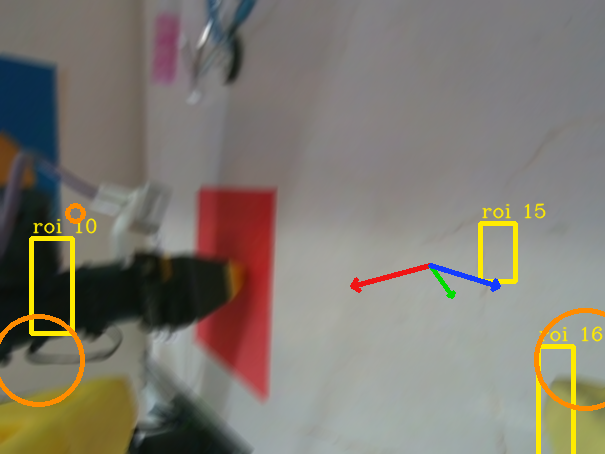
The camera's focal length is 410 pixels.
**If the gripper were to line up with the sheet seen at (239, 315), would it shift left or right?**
Left!

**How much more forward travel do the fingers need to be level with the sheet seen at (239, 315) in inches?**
About 11 inches, forward only.

